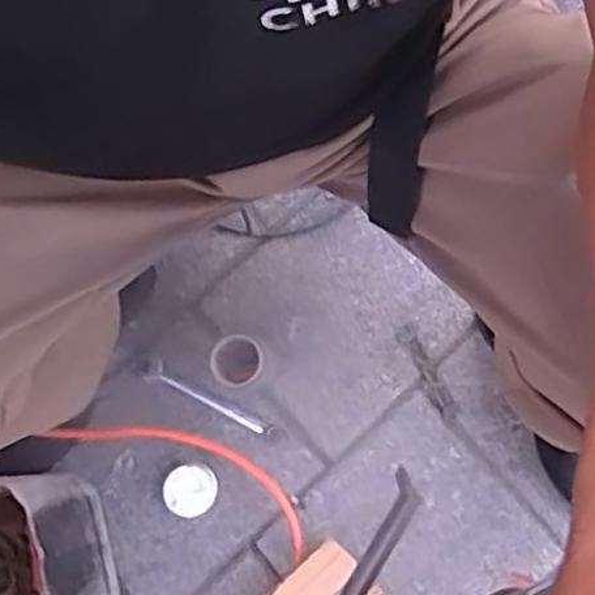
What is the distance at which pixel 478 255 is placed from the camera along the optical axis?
1.603 ft

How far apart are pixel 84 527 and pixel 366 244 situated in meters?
0.42

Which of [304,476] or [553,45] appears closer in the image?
[553,45]

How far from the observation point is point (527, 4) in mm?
501

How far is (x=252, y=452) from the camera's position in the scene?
0.94 m

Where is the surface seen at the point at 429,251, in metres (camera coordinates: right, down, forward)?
(0.089, -0.031, 0.536)

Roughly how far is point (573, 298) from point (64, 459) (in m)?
0.66

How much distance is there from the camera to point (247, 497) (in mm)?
951

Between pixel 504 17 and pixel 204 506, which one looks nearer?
pixel 504 17

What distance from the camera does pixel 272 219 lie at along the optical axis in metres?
0.97

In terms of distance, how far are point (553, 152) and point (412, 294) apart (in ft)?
1.67

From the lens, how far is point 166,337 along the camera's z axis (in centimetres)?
97.2

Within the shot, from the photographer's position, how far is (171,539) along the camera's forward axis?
0.95 m

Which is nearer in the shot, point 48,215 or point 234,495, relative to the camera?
point 48,215

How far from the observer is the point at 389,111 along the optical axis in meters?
0.48

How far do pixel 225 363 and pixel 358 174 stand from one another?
38.2 cm

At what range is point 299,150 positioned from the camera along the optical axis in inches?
19.65

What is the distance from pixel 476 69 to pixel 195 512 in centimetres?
63.2

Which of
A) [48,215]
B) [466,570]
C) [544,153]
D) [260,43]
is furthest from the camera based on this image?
[466,570]

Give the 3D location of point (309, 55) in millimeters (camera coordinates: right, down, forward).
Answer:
(5, -107, 351)

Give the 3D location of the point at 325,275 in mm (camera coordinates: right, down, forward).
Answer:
(35, -26, 963)

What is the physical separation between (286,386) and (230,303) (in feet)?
0.39

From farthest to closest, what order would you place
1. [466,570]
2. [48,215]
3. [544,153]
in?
[466,570] > [48,215] > [544,153]
